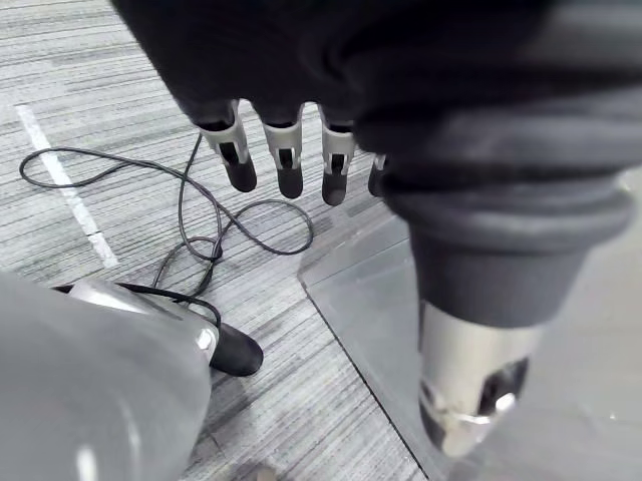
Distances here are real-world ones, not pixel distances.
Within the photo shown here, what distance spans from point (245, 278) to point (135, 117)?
367 mm

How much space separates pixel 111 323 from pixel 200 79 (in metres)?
0.188

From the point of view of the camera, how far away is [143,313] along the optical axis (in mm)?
234

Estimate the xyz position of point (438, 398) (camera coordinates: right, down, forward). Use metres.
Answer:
(0.032, 0.043, 0.088)

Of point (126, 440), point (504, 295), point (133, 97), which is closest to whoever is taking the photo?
point (504, 295)

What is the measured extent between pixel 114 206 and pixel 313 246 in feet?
1.182

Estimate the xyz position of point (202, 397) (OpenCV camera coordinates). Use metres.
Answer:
(-0.095, 0.111, 0.225)

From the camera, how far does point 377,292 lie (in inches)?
15.20

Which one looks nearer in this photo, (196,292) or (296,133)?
(296,133)

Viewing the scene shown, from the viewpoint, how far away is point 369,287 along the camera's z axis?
0.396m

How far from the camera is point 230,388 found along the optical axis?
19.77 inches

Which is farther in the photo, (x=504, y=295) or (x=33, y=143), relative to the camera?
(x=33, y=143)

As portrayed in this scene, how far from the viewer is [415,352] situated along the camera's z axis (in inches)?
15.35

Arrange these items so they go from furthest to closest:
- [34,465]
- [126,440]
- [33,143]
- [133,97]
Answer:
[133,97] > [33,143] > [126,440] > [34,465]

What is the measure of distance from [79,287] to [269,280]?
0.364 meters

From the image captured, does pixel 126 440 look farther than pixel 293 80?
Yes

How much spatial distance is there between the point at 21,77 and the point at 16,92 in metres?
0.033

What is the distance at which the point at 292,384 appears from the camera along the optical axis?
54.1 cm

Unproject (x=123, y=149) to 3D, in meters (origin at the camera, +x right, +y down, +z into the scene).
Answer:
(-0.371, -0.179, 0.548)

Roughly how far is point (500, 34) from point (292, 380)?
577mm

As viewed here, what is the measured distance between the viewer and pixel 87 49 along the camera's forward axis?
22.55 inches

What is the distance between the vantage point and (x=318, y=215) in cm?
66.9

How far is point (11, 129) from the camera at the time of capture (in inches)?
19.15
